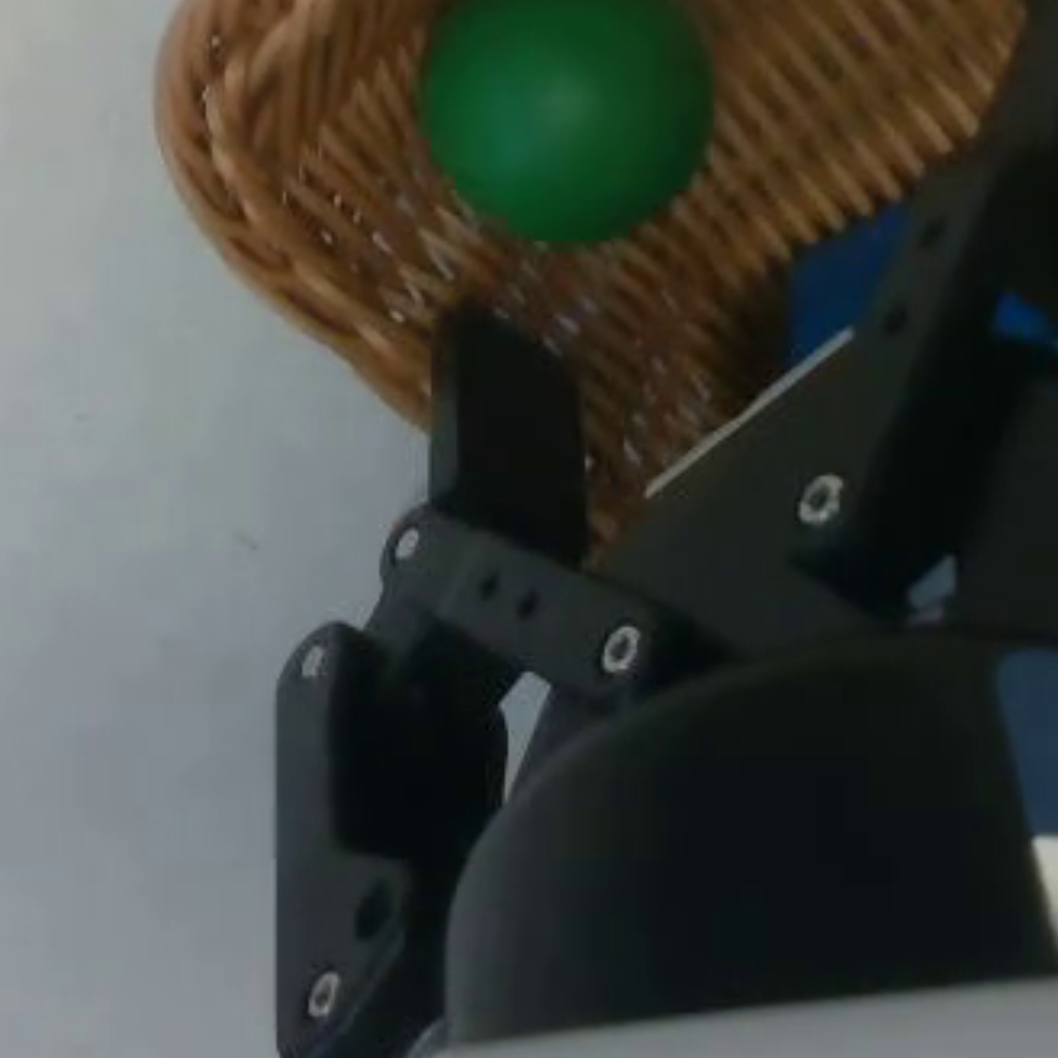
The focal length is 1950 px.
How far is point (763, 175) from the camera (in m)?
0.321
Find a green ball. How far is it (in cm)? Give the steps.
Pixel: (570, 98)
Opposite edges: (419, 94), (712, 94)
Size in pixels = 712 - 419 = 293 px
True size ~ 4.3 cm
Depth = focal length * true size / size in pixels = 1950 * 4.3 / 293 = 28.6 cm
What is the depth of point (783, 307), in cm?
33.2
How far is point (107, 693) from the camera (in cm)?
43.0
